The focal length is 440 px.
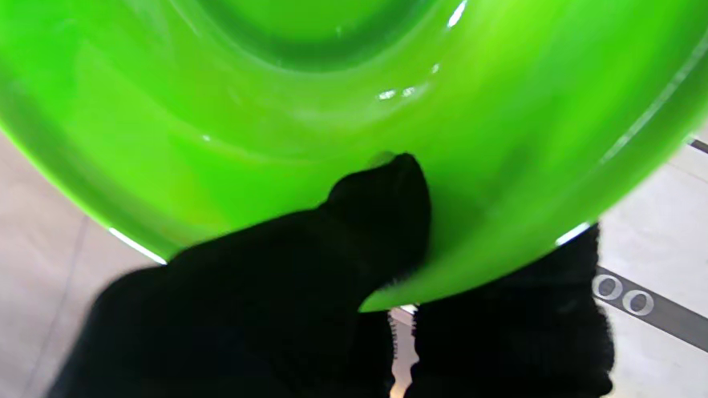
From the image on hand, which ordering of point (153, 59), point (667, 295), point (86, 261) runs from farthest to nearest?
point (86, 261) > point (667, 295) > point (153, 59)

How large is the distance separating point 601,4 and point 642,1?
12mm

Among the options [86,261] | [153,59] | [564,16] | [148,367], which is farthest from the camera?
[86,261]

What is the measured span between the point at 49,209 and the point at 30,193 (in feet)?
0.108

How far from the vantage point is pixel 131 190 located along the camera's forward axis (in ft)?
0.446

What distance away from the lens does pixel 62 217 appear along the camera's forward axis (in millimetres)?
632

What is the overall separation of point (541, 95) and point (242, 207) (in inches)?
3.72

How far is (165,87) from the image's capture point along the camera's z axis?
14.9 cm

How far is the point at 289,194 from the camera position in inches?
5.75

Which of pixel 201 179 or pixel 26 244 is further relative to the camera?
pixel 26 244

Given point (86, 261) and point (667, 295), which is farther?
point (86, 261)

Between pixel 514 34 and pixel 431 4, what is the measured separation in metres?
0.033

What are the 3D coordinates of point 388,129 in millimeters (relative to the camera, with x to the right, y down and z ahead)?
(12, -23, 151)

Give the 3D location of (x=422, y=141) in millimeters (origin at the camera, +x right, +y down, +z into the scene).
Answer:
(22, -18, 140)

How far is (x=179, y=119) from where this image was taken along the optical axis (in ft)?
0.493

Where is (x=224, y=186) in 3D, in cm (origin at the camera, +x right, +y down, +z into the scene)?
(-4.2, -0.4, 14.8)

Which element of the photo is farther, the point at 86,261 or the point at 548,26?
the point at 86,261

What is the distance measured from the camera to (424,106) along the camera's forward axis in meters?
0.147

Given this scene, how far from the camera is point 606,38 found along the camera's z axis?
0.330ft

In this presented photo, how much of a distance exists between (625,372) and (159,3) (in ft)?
2.010

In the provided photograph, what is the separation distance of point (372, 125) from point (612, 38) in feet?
0.251

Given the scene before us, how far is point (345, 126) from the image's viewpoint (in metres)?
0.157

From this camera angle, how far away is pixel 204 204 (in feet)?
0.470
